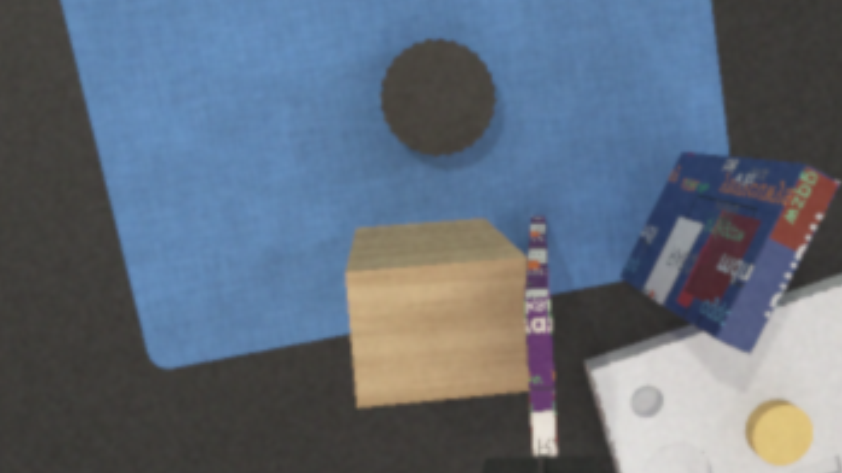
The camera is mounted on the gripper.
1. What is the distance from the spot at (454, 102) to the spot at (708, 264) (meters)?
0.153
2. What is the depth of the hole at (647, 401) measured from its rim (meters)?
0.011
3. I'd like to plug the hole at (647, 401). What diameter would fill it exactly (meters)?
0.019
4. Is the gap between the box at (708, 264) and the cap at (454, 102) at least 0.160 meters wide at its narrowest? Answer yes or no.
No.
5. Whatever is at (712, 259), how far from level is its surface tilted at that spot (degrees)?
90
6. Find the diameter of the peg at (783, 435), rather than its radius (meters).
0.036
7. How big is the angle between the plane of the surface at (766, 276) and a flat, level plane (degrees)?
1
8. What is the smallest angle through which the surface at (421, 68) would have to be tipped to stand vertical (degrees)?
90
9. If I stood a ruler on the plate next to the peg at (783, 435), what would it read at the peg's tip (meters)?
0.011
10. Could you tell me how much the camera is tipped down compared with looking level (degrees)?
82
